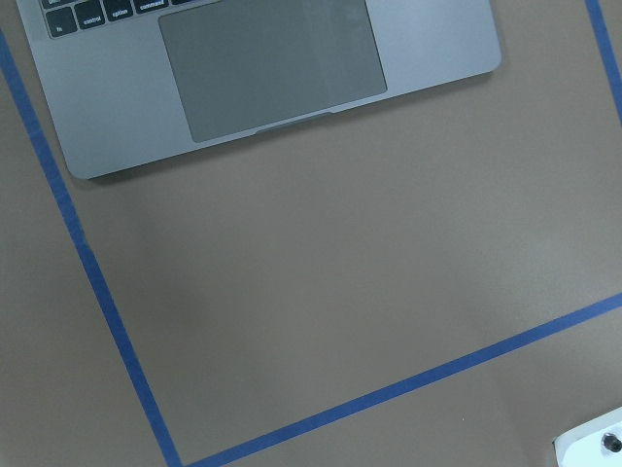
At what distance from the camera does the spot at pixel [605, 110] appear? (in millimeters) A rough figure will do. Format: JSON
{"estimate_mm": 330}
Let me know the depth of the spot at pixel [376, 304]. (in millimeters) A rough figure will do. Format: JSON
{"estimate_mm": 328}
Would the spot at pixel [364, 428] be more than 200 mm from the camera in this shot? Format: JSON
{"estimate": true}
Distance from the spot at pixel [510, 309] to the spot at pixel [286, 129]? (in millimeters) A rough figure will do. Format: JSON
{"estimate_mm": 211}
Distance of the spot at pixel [286, 129] from the lens? (in millimeters) A rough figure will do. Format: JSON
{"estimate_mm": 314}
Tell me the distance between the camera and the spot at pixel [334, 178]. (in millimeters) A rough figure will do. Format: JSON
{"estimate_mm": 319}
Could you work out the distance between the spot at pixel [376, 304] and the spot at pixel [66, 256]? (in millimeters) A rough figure will do. Format: JSON
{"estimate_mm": 219}
camera to the spot at pixel [66, 256] distance pls
(in millimeters) A rough figure will do. Format: JSON
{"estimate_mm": 310}
